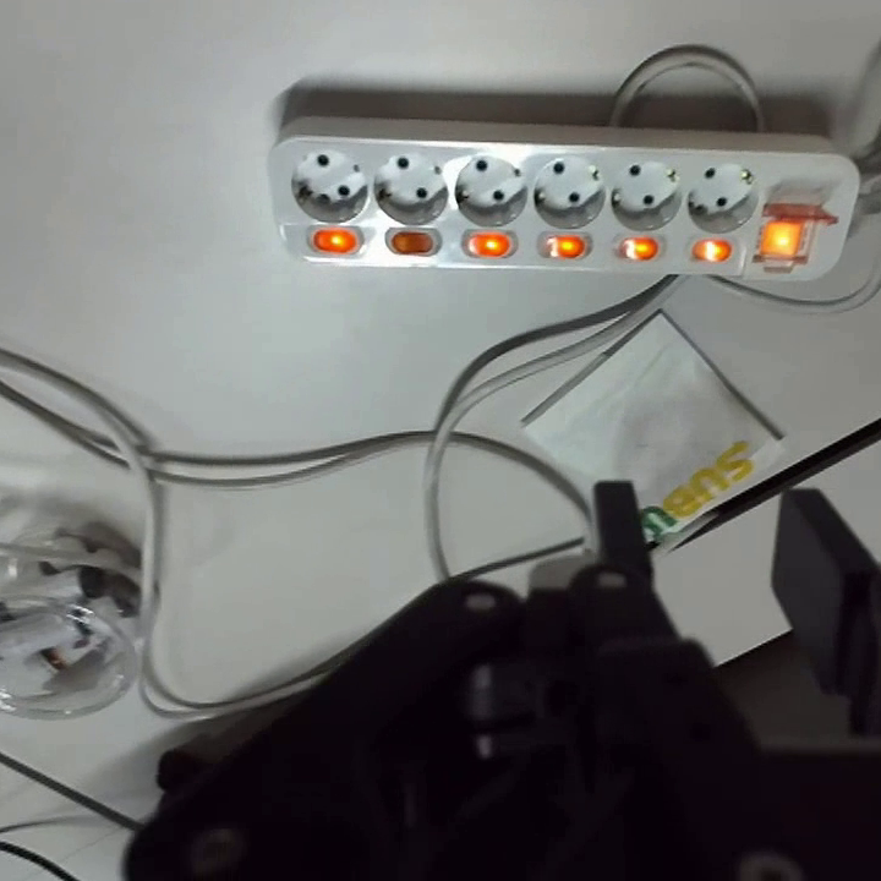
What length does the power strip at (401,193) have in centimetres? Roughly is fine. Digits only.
32
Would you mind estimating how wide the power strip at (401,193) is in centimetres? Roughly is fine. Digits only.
8
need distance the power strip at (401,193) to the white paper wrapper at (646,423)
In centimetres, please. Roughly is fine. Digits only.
24
